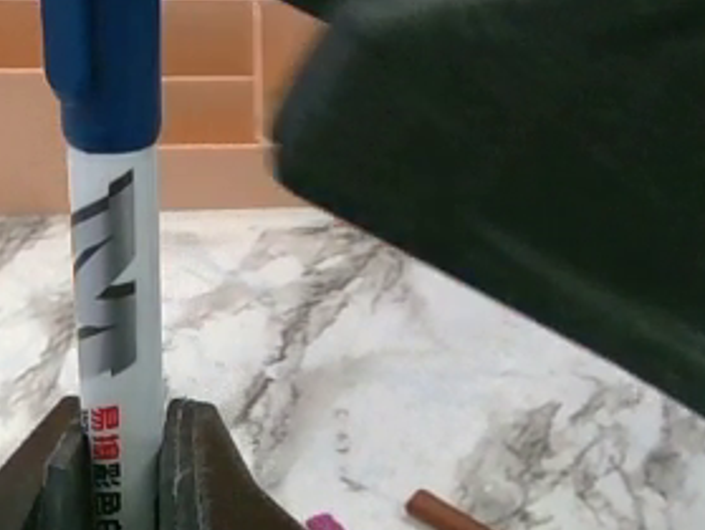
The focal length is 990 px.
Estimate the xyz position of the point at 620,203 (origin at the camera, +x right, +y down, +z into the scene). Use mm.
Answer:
(16, -4, 64)

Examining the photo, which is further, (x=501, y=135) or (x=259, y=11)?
(x=259, y=11)

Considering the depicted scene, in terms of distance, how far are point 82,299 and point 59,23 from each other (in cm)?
3.2

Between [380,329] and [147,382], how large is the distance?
0.37 metres

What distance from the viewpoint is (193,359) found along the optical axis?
0.45 m

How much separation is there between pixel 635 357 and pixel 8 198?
45.6 cm

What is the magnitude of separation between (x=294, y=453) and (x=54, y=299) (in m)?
0.14

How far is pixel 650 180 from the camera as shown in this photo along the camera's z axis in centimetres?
6.4

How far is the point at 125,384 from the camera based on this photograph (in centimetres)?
11.4

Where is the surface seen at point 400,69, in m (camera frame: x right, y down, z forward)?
(0.003, -0.011, 0.059)

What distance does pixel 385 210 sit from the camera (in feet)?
0.20

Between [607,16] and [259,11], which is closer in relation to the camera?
[607,16]

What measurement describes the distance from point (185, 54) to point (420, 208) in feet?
1.55

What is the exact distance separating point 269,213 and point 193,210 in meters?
0.04

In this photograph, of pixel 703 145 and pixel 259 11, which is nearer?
pixel 703 145

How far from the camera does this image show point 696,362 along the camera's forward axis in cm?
7.0

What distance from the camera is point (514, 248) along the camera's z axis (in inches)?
2.54

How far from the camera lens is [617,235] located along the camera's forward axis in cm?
6.5

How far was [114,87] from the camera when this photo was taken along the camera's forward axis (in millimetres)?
99

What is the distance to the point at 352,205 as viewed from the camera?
62 millimetres

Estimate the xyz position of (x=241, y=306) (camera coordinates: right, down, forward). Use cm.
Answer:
(-5.4, 2.0, 47.5)
